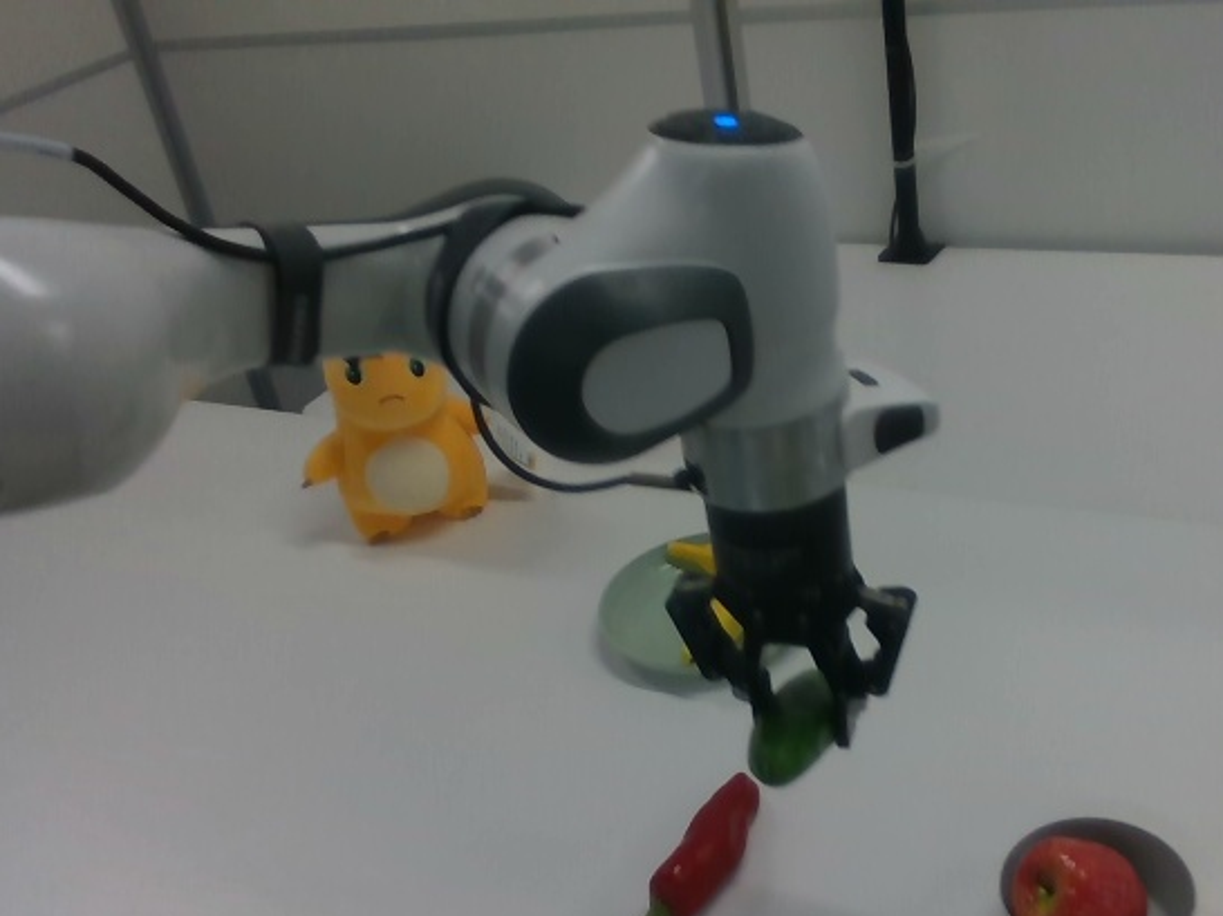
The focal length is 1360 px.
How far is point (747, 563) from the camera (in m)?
0.690
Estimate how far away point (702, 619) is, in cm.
76.2
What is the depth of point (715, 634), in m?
0.783
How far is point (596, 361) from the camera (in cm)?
56.0
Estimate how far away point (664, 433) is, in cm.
59.6
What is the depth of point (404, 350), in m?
0.658
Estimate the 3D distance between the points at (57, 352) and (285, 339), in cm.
15.9
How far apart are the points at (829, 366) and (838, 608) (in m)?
0.143
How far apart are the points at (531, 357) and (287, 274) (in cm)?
12.7
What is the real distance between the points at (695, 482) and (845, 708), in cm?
17.3
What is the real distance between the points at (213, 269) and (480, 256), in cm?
11.2
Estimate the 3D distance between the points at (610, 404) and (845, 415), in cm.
13.5
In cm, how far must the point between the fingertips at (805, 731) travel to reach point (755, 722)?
3.1
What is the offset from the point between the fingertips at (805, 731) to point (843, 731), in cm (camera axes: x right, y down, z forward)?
2.0, -0.4, -2.5
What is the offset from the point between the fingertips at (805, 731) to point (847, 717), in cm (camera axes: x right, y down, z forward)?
2.2, -1.1, -2.6
